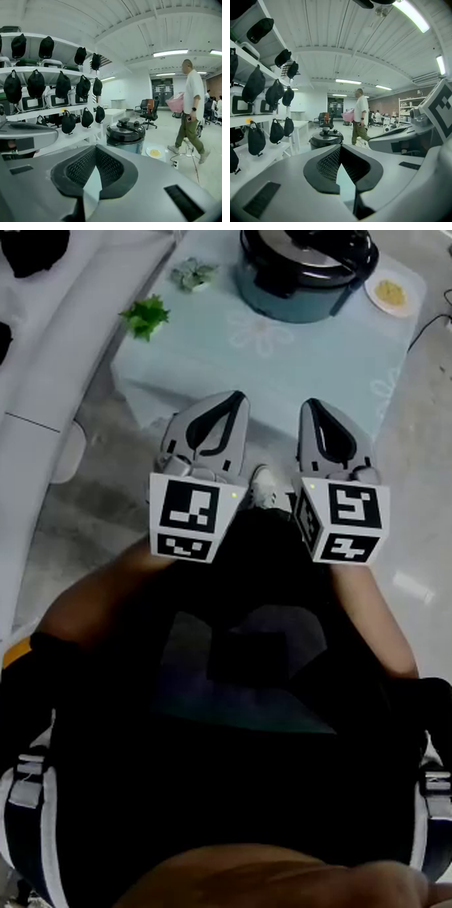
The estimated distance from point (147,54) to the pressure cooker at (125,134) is 3.67 metres.
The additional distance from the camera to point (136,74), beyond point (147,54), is 1.65 metres.
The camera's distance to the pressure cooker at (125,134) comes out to 0.39 metres.
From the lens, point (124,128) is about 0.45 metres away.
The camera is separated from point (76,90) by 0.75 metres.
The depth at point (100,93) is 1.06 metres.
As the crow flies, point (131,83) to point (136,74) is 0.61 metres.
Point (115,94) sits 5.05 metres from the camera.
